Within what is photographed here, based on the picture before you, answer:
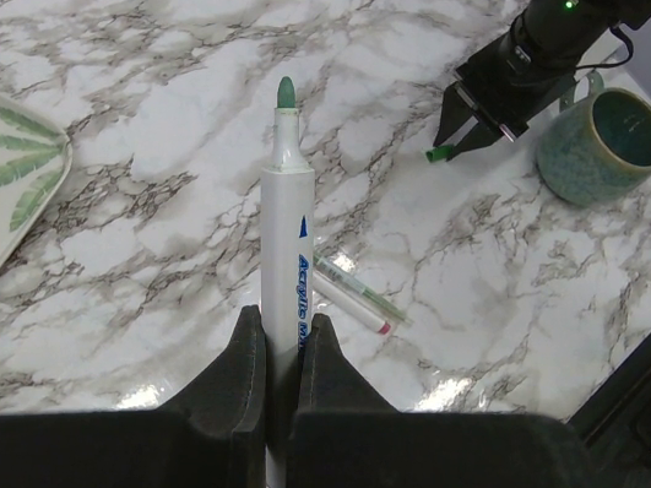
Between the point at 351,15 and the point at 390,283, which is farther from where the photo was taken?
the point at 351,15

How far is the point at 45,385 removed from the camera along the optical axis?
342mm

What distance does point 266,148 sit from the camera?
0.458 metres

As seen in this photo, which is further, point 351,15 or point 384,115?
point 351,15

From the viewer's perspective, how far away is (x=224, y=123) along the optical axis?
1.500 feet

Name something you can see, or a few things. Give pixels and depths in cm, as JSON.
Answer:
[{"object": "green cap", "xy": [439, 153], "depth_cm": 49.6}]

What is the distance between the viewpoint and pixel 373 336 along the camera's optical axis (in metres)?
0.419

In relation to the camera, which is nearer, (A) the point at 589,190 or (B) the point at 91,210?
(B) the point at 91,210

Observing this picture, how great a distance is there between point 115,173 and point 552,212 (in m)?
0.438

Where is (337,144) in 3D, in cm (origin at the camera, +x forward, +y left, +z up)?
(48.0, -1.2, 9.9)

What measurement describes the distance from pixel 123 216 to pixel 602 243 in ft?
1.593

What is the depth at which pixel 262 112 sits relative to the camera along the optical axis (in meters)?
0.472

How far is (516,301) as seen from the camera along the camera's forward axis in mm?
468

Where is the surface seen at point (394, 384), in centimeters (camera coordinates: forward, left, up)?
(40.8, -5.9, -12.0)

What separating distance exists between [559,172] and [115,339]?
1.464 ft

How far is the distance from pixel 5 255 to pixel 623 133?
58.3cm

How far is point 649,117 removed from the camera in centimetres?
48.8

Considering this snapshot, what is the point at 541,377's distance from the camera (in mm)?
446
